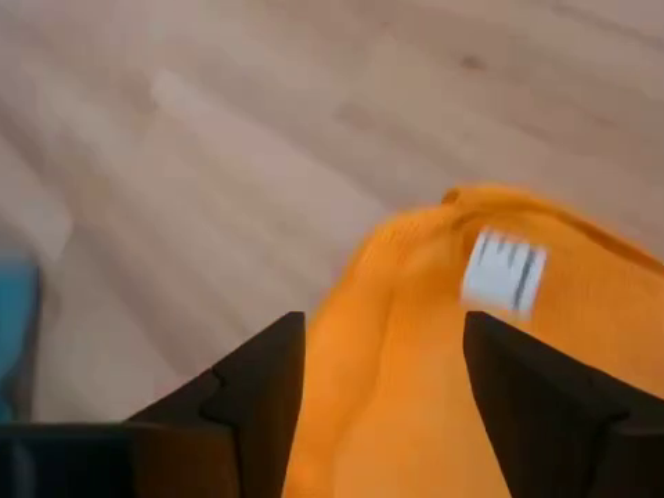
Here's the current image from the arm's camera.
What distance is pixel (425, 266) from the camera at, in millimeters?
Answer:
176
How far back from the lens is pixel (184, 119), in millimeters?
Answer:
259
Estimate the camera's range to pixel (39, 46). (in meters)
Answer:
0.337
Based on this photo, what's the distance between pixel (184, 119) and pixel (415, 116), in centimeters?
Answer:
13.9
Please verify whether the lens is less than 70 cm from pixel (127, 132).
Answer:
yes
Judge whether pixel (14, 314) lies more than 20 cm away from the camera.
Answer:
yes
